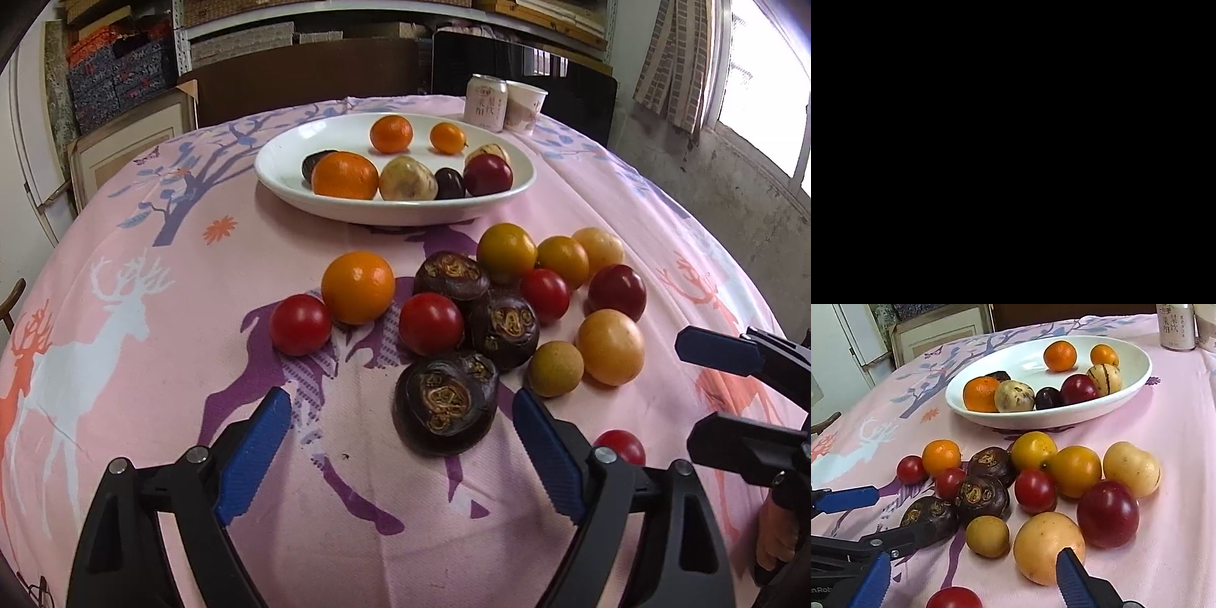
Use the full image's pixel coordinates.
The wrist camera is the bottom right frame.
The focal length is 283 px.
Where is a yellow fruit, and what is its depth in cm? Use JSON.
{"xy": [1048, 548], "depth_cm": 14.6}
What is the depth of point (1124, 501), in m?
0.143
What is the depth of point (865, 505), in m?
0.245
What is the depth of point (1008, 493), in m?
0.205
